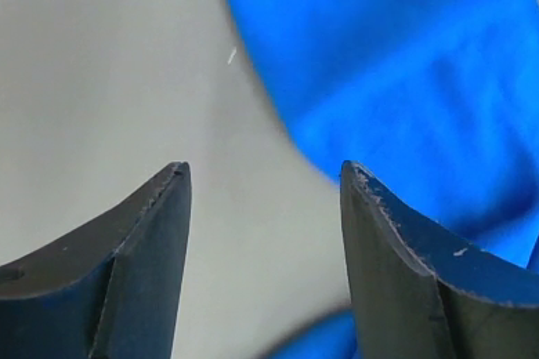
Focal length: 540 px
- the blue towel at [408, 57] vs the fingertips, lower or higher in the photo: higher
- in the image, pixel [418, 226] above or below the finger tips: below
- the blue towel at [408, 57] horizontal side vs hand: right
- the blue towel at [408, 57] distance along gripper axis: 12.4 centimeters
